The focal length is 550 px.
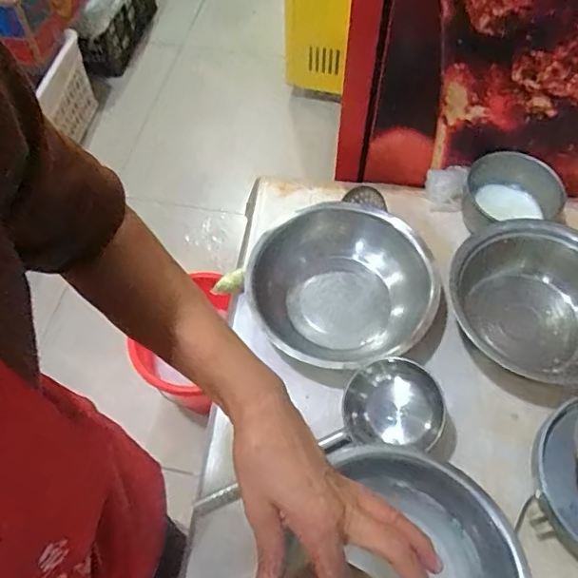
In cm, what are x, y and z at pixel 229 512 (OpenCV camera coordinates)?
(-8.1, 30.7, 75.2)

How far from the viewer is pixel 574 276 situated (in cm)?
92.7

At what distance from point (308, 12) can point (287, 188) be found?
811 millimetres

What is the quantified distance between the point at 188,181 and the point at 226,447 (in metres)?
1.63

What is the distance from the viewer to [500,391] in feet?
2.92

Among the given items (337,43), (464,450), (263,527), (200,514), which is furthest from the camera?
(337,43)

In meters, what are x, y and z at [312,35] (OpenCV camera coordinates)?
(0.072, -0.783, 1.696)

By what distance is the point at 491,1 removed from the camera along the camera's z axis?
2.670 ft

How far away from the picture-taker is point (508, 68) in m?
0.89

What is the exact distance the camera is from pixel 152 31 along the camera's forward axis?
2188 millimetres

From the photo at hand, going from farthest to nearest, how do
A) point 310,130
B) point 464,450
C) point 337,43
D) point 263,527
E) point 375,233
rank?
point 310,130 → point 337,43 → point 375,233 → point 464,450 → point 263,527

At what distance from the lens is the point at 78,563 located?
16.62 inches

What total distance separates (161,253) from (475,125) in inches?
30.19

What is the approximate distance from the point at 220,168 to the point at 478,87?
4.702 ft

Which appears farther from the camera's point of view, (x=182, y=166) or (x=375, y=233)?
(x=182, y=166)

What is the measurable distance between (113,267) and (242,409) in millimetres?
157

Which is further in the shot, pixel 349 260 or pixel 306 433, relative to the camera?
pixel 349 260

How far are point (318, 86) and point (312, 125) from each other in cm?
13.3

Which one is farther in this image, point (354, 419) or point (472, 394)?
point (472, 394)

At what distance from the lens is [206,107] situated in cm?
216.5

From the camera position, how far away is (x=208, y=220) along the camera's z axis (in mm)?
1684

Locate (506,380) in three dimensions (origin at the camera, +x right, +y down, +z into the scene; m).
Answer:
(0.364, 0.154, 0.919)

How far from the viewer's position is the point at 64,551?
0.40 meters
